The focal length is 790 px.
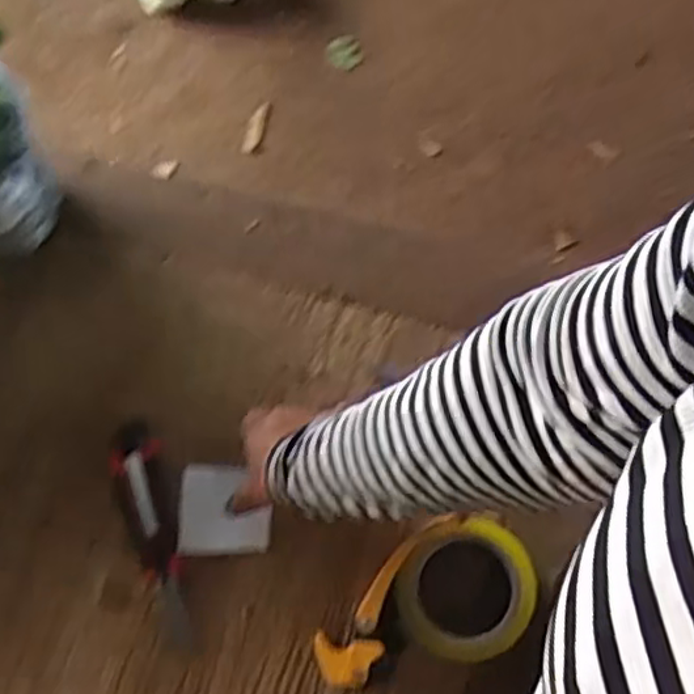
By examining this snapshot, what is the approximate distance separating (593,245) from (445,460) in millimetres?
1297

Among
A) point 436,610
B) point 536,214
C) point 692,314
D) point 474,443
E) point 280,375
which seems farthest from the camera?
point 536,214

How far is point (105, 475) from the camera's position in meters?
0.686

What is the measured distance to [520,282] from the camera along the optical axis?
1583mm

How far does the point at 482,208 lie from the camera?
1.657 metres

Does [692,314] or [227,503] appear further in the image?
[227,503]

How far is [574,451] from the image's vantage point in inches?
14.28

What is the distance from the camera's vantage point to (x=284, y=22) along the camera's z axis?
1.945m

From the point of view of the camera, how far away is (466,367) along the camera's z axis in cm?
43.2

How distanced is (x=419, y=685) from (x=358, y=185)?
108.8 cm

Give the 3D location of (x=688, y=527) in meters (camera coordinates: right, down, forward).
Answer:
(0.091, 0.049, 0.206)

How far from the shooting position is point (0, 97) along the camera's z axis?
2.174ft

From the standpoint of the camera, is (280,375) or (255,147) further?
(255,147)

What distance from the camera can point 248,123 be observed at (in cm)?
170.4

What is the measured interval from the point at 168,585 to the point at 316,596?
125 millimetres

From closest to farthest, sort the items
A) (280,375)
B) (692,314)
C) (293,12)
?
(692,314) → (280,375) → (293,12)

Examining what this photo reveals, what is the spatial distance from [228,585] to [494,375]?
354 millimetres

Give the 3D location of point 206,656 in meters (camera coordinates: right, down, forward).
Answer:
(-0.116, 0.257, 0.634)

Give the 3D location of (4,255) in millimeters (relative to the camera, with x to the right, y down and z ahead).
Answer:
(-313, -80, 747)

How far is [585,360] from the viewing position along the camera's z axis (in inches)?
13.13

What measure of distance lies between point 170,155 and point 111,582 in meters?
1.195

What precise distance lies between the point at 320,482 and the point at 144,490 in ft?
0.687
